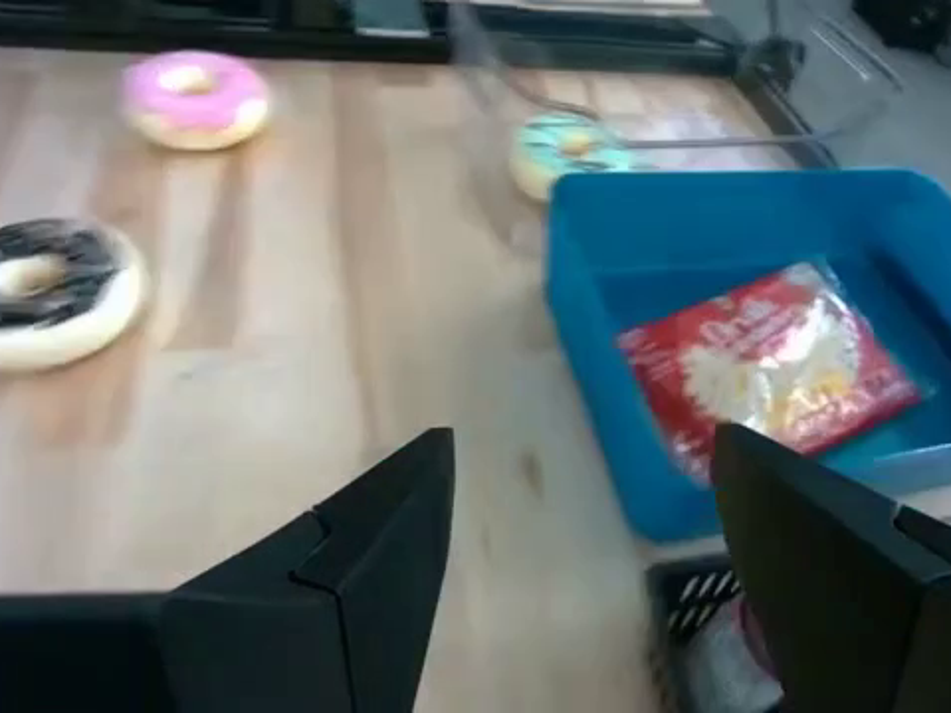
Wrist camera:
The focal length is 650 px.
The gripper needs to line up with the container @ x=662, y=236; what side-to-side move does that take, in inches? 2.5 inches right.
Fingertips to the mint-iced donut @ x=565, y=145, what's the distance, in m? That's about 0.335 meters.
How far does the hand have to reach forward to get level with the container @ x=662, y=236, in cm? About 28.6 centimeters, forward only.
